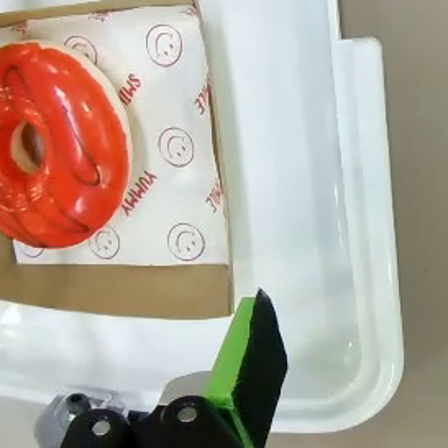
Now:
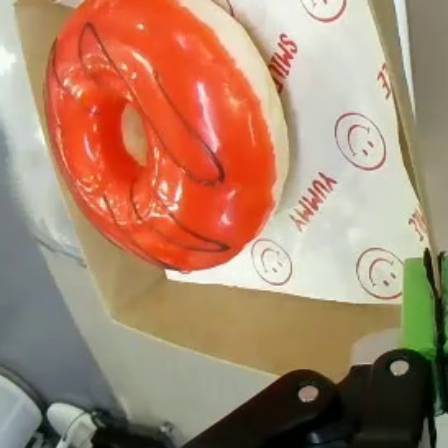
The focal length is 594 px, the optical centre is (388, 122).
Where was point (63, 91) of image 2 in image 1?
moved
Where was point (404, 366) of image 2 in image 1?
on the gripper
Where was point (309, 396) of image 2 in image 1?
on the gripper
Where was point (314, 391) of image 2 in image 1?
on the gripper
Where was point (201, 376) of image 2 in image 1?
out of view
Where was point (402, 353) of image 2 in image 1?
on the gripper
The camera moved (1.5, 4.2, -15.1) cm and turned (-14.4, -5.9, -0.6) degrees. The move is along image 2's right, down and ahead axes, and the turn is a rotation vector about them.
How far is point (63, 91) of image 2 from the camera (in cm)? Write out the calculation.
Same point in image 1: it moved, so can't triangulate
Depth by eye ≈ 16.6 cm
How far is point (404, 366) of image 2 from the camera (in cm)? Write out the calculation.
Same point in image 1: it moves with the camera, so can't triangulate
Depth by eye ≈ 10.8 cm
